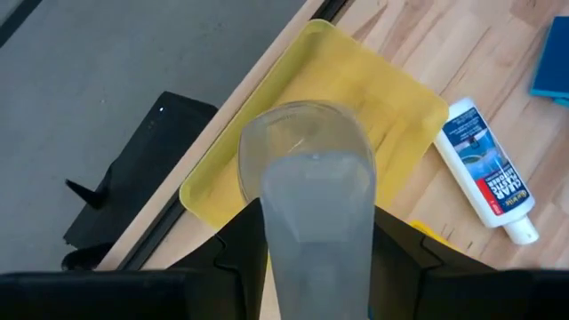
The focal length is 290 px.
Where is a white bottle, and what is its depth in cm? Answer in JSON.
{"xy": [494, 189], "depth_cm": 32.6}
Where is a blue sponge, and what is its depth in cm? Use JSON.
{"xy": [549, 85], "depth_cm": 35.3}
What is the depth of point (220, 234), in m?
0.075
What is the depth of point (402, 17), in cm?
38.7
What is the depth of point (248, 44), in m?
1.287
